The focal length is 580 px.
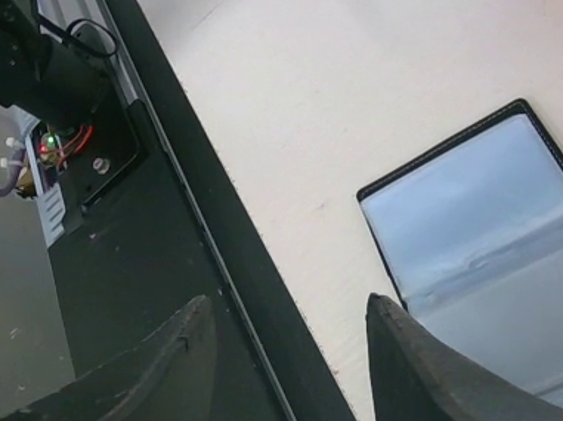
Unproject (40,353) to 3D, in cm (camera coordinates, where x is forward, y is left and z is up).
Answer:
(42.7, 17.9, -10.7)

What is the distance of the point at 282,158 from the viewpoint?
0.381 m

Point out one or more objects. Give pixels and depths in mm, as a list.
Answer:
- black rail [251,380]: 326 mm

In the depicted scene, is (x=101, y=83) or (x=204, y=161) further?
(x=101, y=83)

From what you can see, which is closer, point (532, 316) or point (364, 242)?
point (532, 316)

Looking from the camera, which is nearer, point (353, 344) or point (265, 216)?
point (353, 344)

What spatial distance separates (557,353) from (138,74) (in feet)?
1.329

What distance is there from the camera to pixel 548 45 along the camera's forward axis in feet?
1.018

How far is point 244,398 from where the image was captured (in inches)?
12.72

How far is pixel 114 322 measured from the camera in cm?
39.8

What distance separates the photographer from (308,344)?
12.63 inches

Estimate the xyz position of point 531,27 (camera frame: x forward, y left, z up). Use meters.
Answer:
(0.320, -0.139, 0.102)

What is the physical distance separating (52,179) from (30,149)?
0.063m

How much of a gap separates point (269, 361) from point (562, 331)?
0.159 meters

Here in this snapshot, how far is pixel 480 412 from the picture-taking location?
73 millimetres

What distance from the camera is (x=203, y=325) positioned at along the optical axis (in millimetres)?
124

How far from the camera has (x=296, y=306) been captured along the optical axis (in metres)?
0.334

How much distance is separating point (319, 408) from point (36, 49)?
31.8 centimetres
